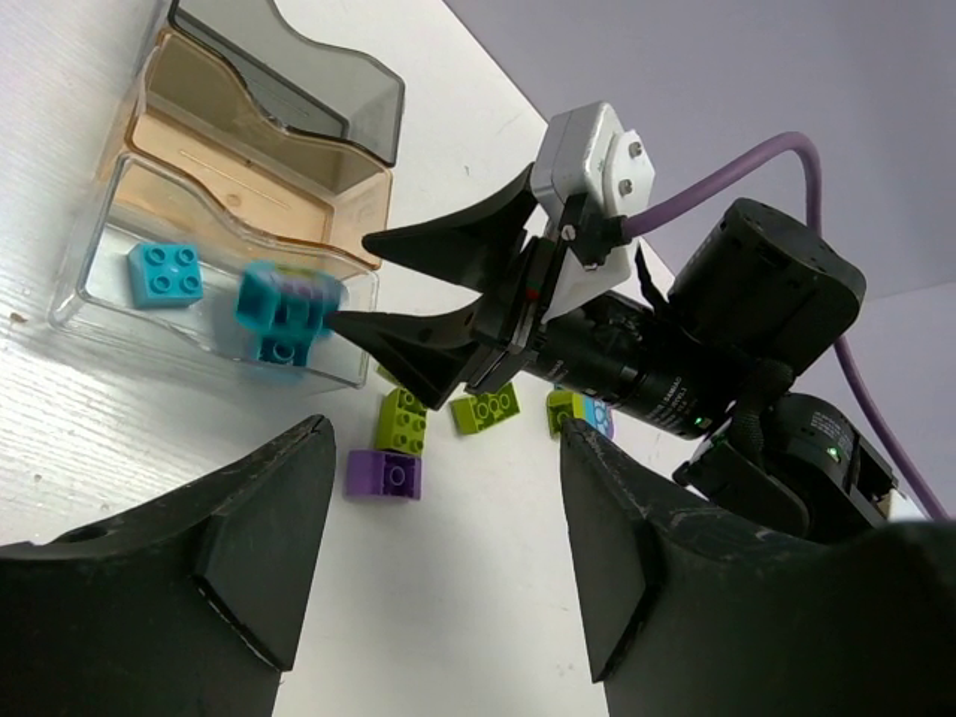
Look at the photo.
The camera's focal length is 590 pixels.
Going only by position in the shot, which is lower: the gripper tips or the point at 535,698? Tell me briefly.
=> The point at 535,698 is lower in the shot.
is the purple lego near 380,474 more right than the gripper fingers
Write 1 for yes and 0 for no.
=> 0
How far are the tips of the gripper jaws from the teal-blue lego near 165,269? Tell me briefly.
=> 0.253 metres away.
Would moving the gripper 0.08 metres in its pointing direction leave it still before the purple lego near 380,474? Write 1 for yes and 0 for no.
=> 1
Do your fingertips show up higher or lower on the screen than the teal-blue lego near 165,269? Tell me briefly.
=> The fingertips are lower in the image.
